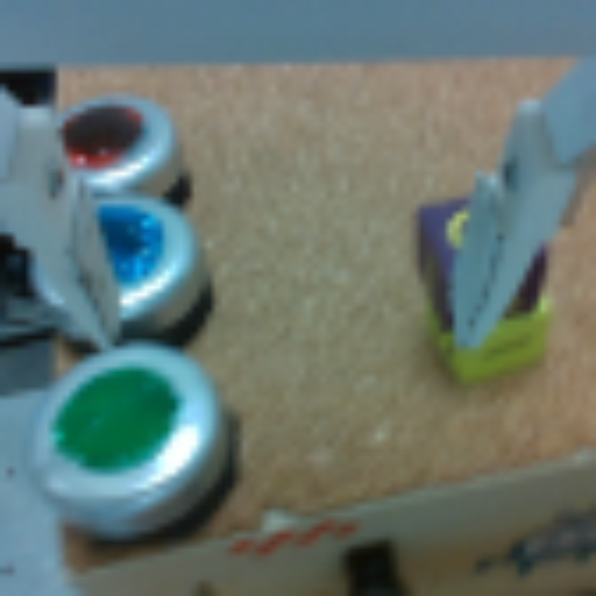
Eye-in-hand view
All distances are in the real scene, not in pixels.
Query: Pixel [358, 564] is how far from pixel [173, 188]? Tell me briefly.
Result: Close to 19.3 cm.
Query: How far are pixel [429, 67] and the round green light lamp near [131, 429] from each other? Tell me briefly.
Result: Estimated: 27.6 cm.
